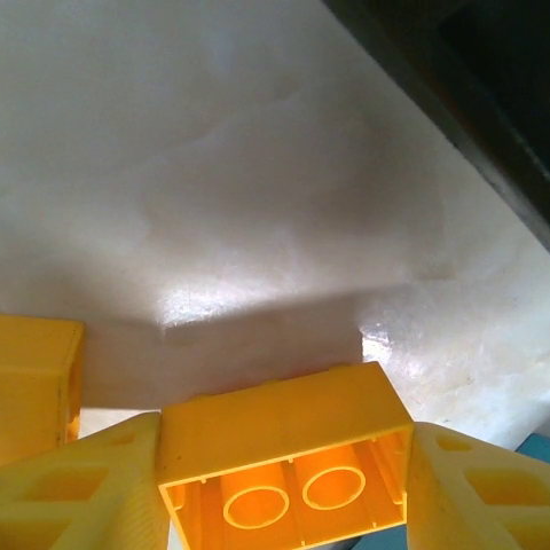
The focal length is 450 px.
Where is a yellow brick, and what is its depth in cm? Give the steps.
Pixel: (269, 441)
Opposite edges: (162, 492), (412, 438)
Apparent size = √((412 − 162)² + (492 − 438)²) = 256 px
Physical size ≈ 4.7 cm
Distance from the camera = focal length × physical size / apparent size = 450 × 4.7 / 256 = 8.3 cm
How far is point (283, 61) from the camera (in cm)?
7.1
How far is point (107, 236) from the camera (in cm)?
8.0
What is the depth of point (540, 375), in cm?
12.1
